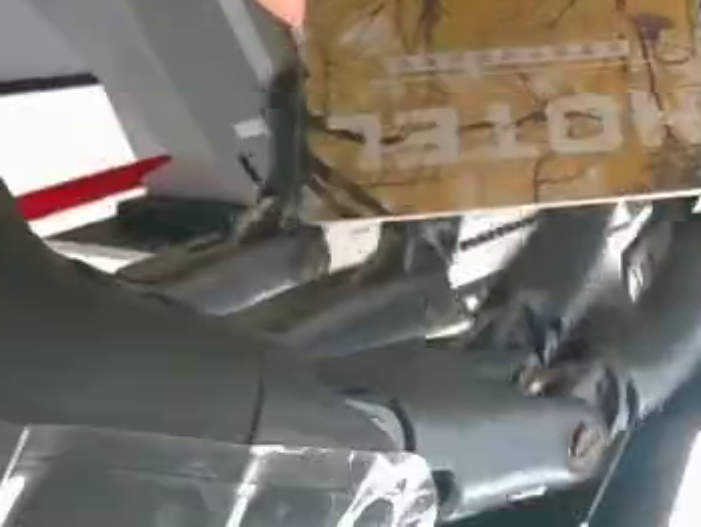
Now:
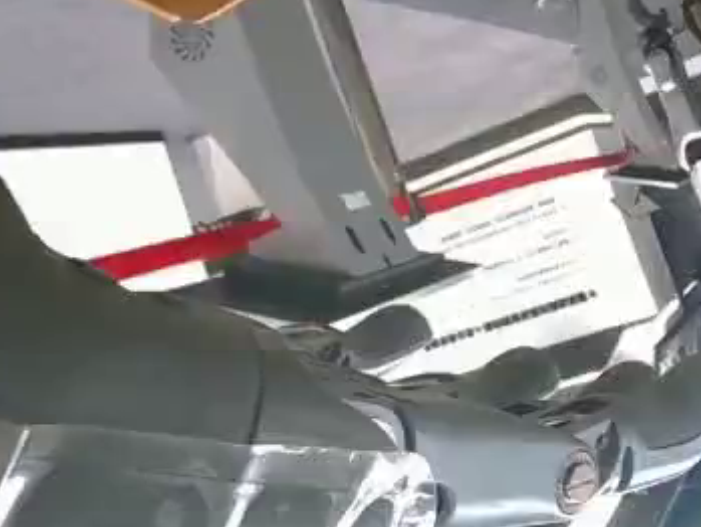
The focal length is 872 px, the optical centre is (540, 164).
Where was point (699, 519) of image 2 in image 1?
[672, 420]
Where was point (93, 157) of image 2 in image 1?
[26, 105]
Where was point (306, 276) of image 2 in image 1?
[202, 208]
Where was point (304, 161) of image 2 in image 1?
[187, 92]
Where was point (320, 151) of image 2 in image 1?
[206, 80]
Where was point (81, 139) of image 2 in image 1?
[12, 88]
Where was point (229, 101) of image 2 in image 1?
[106, 36]
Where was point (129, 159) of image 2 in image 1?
[65, 105]
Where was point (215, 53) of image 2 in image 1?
out of view
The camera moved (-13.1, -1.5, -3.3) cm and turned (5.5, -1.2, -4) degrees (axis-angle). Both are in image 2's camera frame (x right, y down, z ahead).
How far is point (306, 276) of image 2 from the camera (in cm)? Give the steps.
In image 1: (202, 208)
Lens distortion: small
With the camera's turn undone = (202, 208) rotated by (-5.5, 1.2, 4) degrees = (215, 269)
Disparity in x = 215 - 306 = -91 px
Pixels from centre = 215 - 540 = -325 px
Depth = (focal length * move right - pixels from centre * move ahead) / disparity = (872 * (-13.1) - (-325) * (-3.3)) / (-91) = (-11423.2 - 1072.5) / (-91) = -12495.7 / (-91) = 137.3 cm
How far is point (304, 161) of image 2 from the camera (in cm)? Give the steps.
In image 1: (187, 92)
Lens distortion: small
With the camera's turn undone = (187, 92) rotated by (-5.5, 1.2, 4) degrees = (213, 153)
Disparity in x = 213 - 304 = -91 px
Pixels from centre = 213 - 540 = -327 px
Depth = (focal length * move right - pixels from centre * move ahead) / disparity = (872 * (-13.1) - (-327) * (-3.3)) / (-91) = (-11423.2 - 1079.1) / (-91) = -12502.3 / (-91) = 137.4 cm
